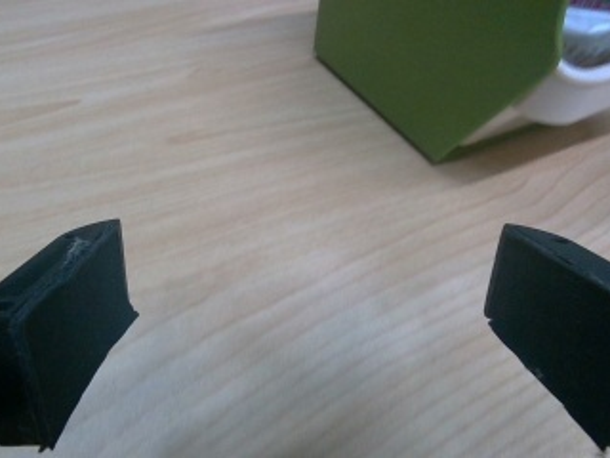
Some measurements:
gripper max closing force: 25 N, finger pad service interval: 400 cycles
Question: Looking at this photo, what's the depth of point (x=166, y=338) in centimetres? A rough figure will do.
Answer: around 13 centimeters

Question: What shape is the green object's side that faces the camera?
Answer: It's a flat panel with straight edges.

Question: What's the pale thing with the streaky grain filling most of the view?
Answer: a wood-grain surface

Question: Tell me whether point (x=450, y=348) is closer to the camera than the spot @ (x=437, y=65).
Answer: yes

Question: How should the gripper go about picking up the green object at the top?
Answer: gently, without crushing its sides

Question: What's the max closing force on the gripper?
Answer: 25 N

